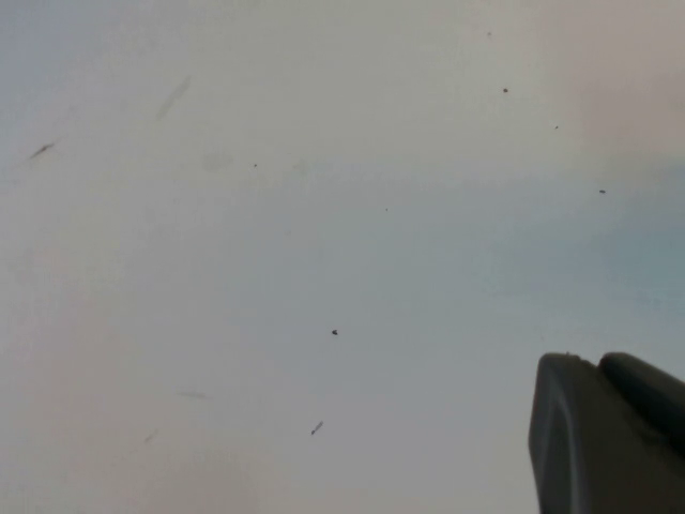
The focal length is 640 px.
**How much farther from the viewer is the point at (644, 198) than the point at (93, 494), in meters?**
approximately 0.054 meters

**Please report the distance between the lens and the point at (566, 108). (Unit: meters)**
approximately 0.362 meters

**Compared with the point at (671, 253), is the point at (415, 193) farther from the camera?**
yes

